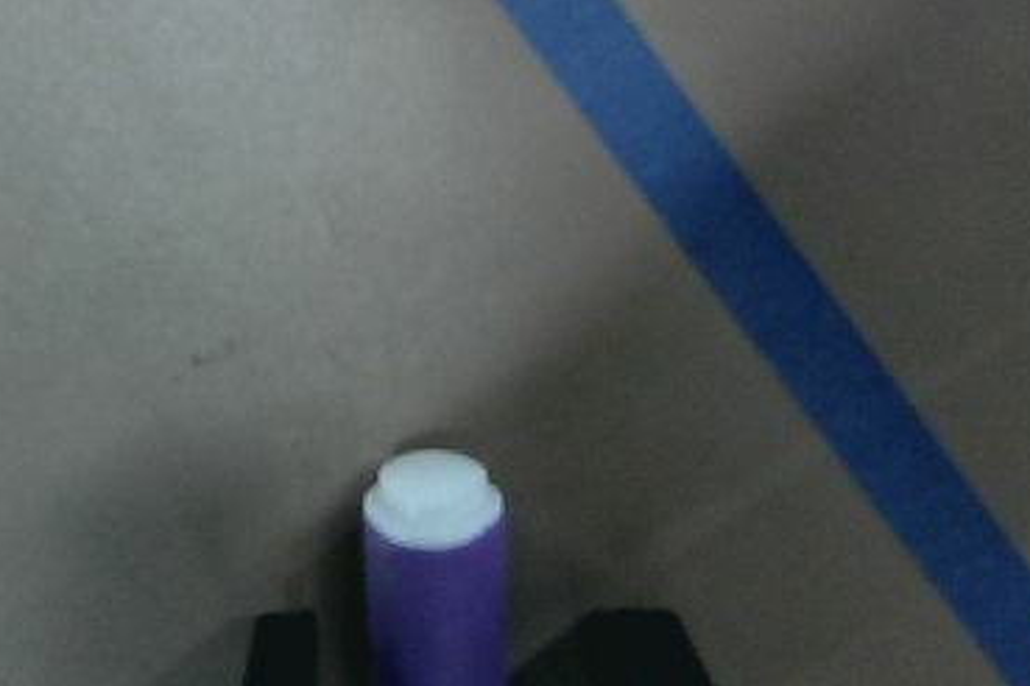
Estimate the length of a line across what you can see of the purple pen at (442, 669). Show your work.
Actual span: about 1.4 cm
Edge pixels: (378, 672), (503, 667)
Span in pixels = sqrt((503 - 378)^2 + (672 - 667)^2) = 125 px
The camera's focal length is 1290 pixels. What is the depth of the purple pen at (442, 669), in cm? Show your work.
Depth = focal length * actual span / span in pixels = 1290 * 1.4 / 125 = 14.4 cm
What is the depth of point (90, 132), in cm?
14.5
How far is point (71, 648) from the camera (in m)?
0.16
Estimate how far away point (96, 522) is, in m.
0.16
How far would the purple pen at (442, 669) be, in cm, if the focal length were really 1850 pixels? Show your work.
Depth = focal length * actual span / span in pixels = 1850 * 1.4 / 125 = 20.7 cm
